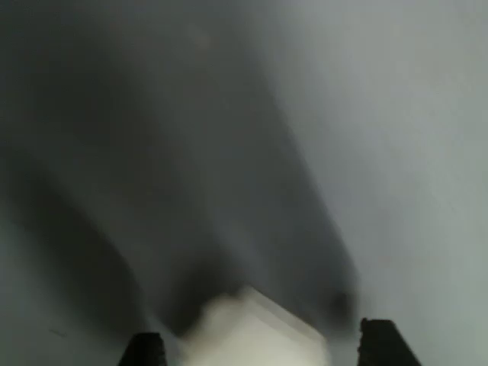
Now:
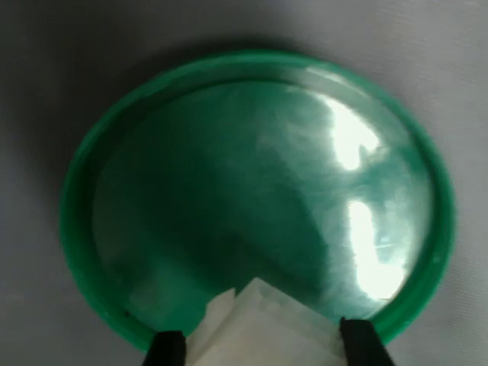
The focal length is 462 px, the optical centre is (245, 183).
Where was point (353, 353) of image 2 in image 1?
on the gripper
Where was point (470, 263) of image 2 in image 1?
out of view
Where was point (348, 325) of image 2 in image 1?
on the gripper
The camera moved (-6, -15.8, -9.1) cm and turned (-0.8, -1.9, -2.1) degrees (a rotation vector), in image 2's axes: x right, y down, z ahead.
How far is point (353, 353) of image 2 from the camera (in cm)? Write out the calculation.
In image 1: it moves with the camera, so can't triangulate
Depth ≈ 9.6 cm
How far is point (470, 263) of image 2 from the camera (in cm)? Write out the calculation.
In image 1: out of view, so can't triangulate
Depth ≈ 11.9 cm
